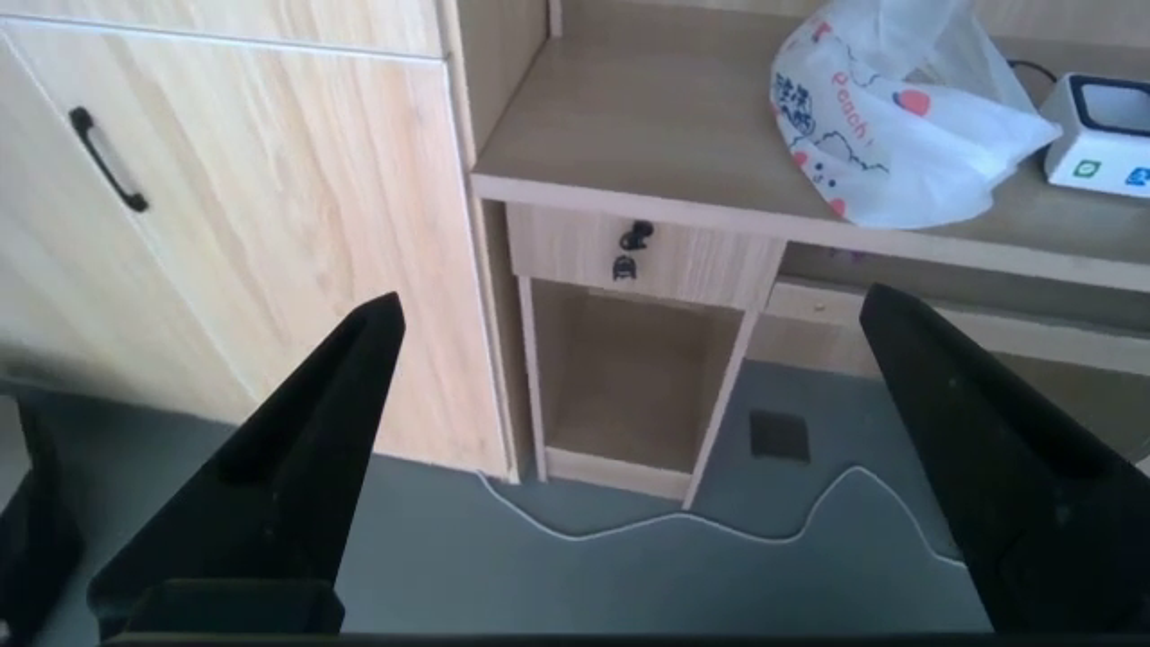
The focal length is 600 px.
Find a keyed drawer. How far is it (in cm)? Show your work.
Pixel: (685, 263)
Edges: (510, 238), (771, 276)
Span in the image = sqrt((771 - 510)^2 + (276 - 238)^2) = 264 px
Real span ≈ 27.7 cm
Depth = focal length * real span / span in the image = 600 * 27.7 / 264 = 63.0 cm
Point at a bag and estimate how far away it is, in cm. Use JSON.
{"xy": [904, 146], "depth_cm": 49.7}
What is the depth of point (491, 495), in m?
1.071
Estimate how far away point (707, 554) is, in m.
1.020
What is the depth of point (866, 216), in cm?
52.9
